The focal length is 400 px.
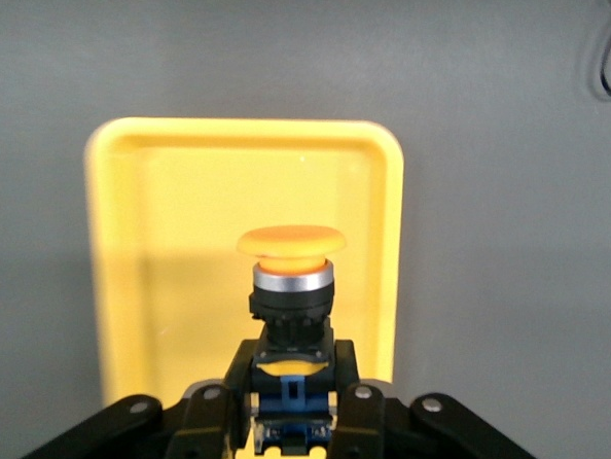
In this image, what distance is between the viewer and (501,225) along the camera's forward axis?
37.3 centimetres

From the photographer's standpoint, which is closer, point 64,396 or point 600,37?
point 600,37

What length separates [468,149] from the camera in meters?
0.361

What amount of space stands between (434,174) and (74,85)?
0.334m

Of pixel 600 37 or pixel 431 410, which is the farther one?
pixel 600 37

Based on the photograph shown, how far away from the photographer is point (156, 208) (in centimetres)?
37.4

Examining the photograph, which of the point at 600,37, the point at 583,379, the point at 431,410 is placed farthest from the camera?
the point at 583,379

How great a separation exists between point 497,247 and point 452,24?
0.208 m

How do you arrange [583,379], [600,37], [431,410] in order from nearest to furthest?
[431,410] < [600,37] < [583,379]

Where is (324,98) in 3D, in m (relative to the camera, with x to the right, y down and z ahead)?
(0.017, -0.117, 0.354)

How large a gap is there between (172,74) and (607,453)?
58.3 centimetres

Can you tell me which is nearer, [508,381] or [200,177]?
[200,177]

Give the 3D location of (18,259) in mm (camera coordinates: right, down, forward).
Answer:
(-276, 29, 386)

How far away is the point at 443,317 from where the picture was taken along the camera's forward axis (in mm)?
391

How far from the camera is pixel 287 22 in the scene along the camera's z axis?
0.343 metres

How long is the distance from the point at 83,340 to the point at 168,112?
9.47 inches

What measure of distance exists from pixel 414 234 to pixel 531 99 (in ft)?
0.526

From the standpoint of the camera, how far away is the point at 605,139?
14.06 inches

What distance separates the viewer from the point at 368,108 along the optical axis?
1.165ft

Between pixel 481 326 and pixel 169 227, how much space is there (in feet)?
1.050

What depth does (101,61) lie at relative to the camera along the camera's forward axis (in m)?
0.352

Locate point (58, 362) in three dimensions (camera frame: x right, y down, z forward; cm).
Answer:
(-25.0, 13.5, 40.5)

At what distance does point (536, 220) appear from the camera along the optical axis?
371mm
